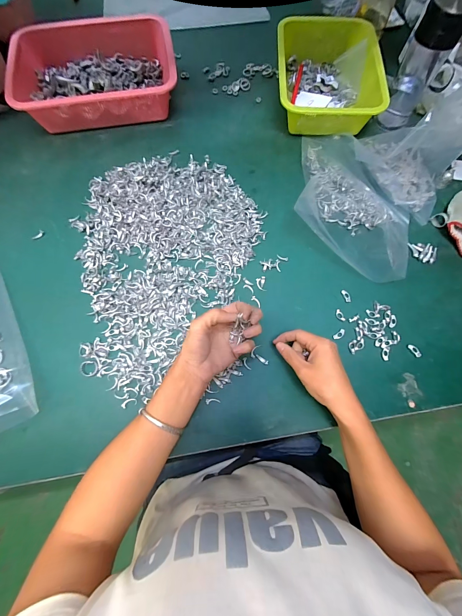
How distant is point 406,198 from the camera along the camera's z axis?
49.2cm

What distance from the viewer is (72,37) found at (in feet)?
1.79

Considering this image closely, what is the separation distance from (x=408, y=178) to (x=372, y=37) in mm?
318

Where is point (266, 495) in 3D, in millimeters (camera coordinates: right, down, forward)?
(37, 194, 282)

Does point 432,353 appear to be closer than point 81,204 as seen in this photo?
Yes

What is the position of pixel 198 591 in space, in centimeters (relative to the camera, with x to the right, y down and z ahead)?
(-2.1, 18.3, 17.7)

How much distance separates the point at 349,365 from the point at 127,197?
18.24 inches

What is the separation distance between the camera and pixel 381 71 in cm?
51.4

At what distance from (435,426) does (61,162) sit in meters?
1.48

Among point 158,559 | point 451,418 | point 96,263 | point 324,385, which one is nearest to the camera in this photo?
point 158,559

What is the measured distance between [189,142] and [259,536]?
2.032 ft

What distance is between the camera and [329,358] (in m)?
0.33

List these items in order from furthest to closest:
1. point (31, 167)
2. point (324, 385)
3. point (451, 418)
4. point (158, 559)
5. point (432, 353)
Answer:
point (451, 418) → point (31, 167) → point (432, 353) → point (324, 385) → point (158, 559)

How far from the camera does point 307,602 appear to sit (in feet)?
0.56

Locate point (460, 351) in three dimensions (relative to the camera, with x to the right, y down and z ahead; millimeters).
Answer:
(342, 65, 409)

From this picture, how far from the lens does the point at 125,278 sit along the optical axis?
45.2cm

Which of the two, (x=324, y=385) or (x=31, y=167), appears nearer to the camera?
(x=324, y=385)

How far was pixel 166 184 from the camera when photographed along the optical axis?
1.632ft

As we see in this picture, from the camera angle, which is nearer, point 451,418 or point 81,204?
point 81,204

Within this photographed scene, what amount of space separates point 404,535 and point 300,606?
19.5 centimetres

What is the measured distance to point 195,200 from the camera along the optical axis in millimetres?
496

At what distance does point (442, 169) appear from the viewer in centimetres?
47.5

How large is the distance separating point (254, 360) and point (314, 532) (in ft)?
0.72
